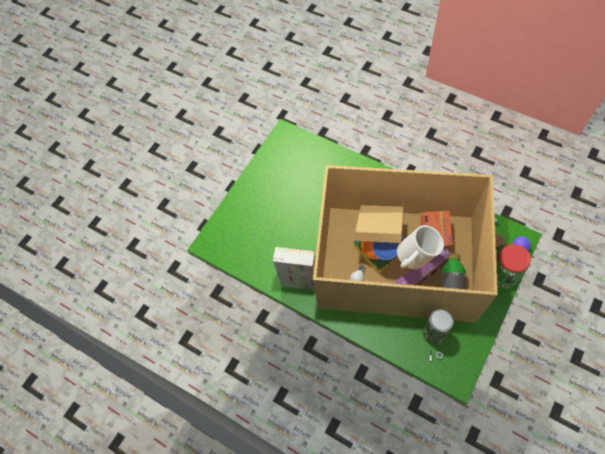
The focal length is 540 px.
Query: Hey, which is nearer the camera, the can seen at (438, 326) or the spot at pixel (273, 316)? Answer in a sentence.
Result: The closer one is the can seen at (438, 326).
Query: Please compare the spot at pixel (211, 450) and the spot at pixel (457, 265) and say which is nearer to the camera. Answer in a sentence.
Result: The closer one is the spot at pixel (457, 265).
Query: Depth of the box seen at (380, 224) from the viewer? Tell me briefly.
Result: About 1.31 metres from the camera.
